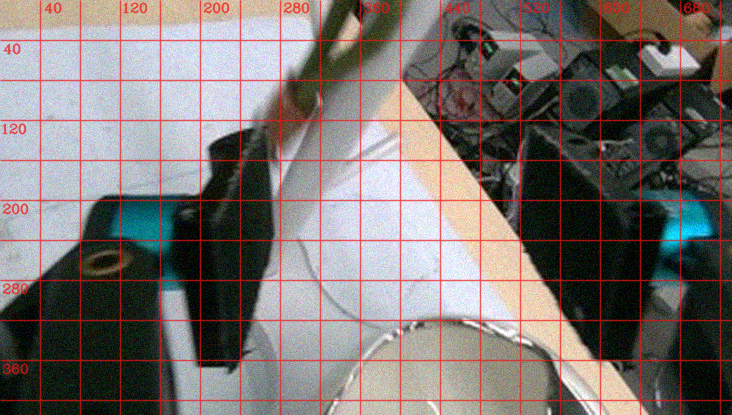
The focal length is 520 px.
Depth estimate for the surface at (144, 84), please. 336mm.
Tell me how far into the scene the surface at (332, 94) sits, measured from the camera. 179mm.
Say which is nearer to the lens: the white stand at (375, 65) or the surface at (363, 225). The white stand at (375, 65).
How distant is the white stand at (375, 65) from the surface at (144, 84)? 227mm.
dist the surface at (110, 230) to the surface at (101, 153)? 247mm.
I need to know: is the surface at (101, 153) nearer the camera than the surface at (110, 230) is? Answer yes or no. No.
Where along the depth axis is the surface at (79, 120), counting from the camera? 303mm.
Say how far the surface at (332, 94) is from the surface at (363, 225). 176mm.
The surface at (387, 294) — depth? 320mm.
